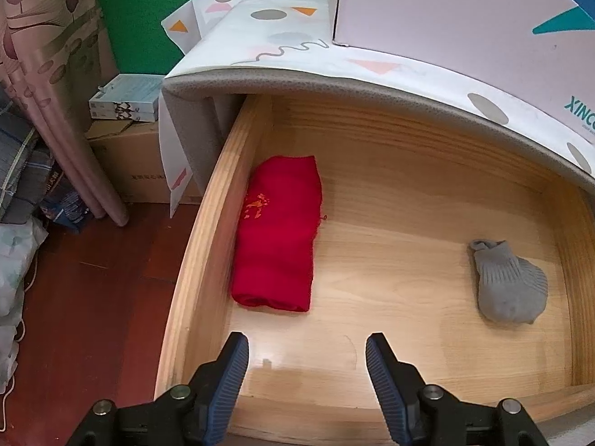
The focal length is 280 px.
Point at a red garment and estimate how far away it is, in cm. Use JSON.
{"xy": [278, 223], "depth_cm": 20.3}
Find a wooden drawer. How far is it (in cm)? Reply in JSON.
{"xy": [409, 188], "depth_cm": 27.5}
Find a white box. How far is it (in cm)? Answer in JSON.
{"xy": [130, 97], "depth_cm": 40.7}
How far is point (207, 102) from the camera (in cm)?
16.4
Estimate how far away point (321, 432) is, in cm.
12.2
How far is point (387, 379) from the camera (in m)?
0.087
